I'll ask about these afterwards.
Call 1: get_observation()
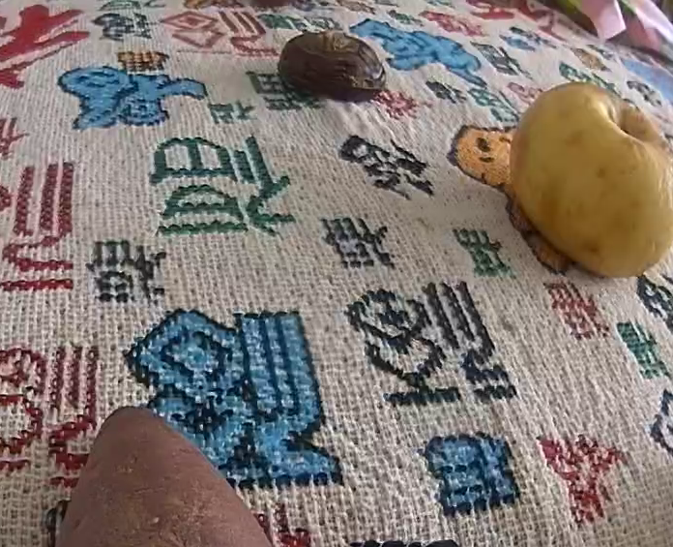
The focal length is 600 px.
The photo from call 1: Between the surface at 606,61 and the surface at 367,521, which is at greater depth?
the surface at 606,61

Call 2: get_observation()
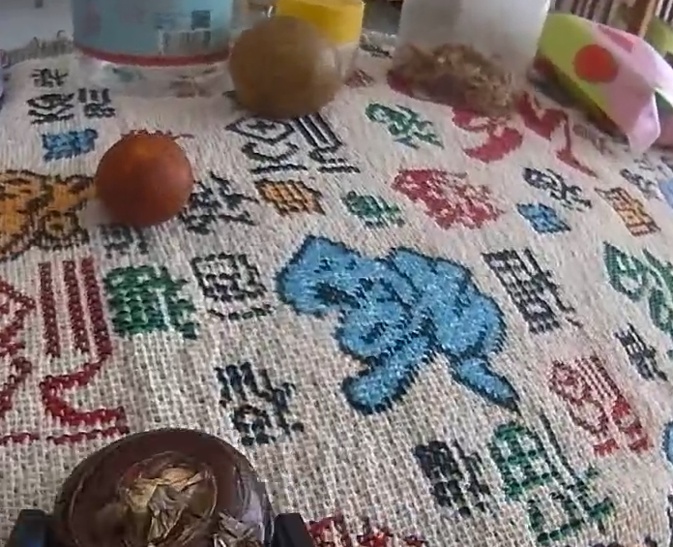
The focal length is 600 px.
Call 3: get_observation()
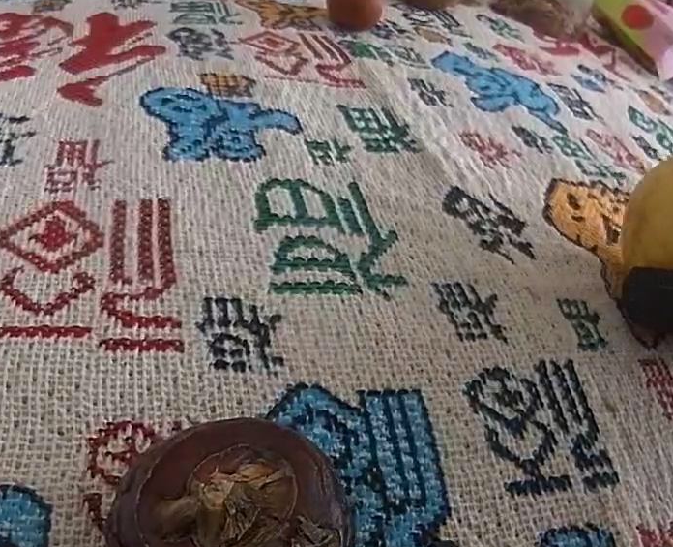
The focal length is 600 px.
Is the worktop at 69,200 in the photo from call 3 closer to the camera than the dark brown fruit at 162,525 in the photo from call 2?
no

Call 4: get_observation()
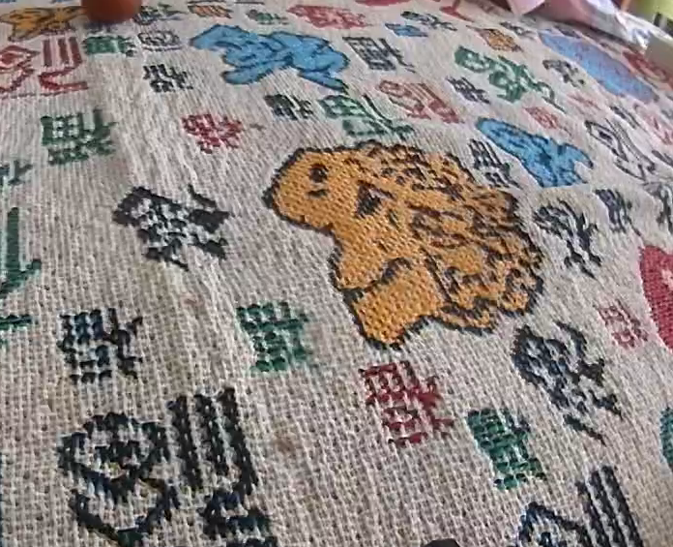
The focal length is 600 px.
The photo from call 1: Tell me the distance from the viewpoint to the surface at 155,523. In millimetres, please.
approximately 76 millimetres

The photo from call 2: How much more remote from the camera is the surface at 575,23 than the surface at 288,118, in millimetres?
approximately 96 millimetres

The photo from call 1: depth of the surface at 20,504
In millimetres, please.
approximately 100 millimetres

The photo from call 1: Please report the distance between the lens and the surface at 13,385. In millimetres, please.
approximately 120 millimetres

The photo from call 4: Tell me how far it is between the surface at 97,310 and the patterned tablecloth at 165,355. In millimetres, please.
approximately 24 millimetres

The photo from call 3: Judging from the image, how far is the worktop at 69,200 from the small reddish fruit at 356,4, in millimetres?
approximately 218 millimetres

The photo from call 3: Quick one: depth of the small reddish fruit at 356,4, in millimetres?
approximately 317 millimetres

